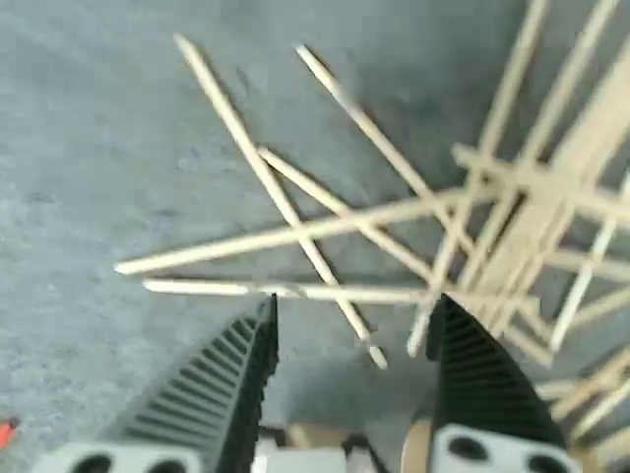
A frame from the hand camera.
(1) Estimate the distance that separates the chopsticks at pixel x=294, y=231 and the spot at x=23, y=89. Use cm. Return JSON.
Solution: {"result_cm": 13.9}
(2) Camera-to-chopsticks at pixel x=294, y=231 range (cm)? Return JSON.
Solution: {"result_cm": 21.7}
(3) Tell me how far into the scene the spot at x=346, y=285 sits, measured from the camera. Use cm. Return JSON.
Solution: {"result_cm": 23.0}
